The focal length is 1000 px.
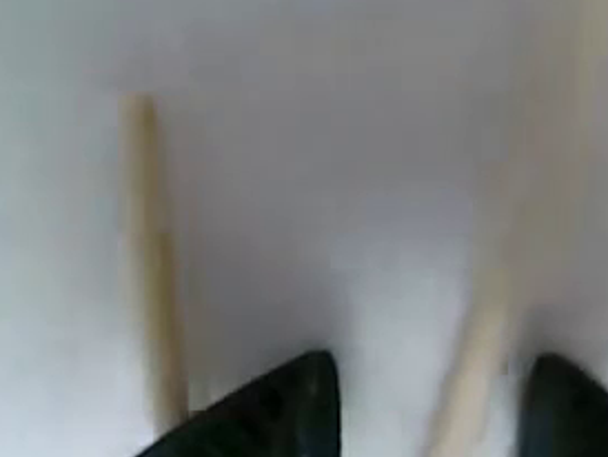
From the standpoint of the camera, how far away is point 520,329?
14.2 cm

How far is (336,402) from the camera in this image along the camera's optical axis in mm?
144

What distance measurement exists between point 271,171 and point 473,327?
0.120 ft

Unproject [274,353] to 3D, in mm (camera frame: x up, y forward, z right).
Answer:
(-18, 145, -4)

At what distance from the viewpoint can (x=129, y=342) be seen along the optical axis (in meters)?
0.145

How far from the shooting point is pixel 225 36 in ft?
0.433

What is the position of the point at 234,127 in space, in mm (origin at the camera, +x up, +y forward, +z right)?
(14, 136, -9)

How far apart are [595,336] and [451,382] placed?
0.072 ft

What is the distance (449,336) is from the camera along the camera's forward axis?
0.143 metres

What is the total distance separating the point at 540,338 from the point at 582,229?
0.68 inches

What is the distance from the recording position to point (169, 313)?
0.144 m

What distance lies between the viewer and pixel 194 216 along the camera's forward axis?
139mm

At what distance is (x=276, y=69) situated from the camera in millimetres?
133

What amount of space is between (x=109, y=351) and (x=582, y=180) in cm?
7.1

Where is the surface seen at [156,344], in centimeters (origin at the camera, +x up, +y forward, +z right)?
(-1.7, 14.5, -2.1)

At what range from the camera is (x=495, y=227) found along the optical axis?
0.138 meters

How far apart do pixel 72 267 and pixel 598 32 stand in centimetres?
7.8
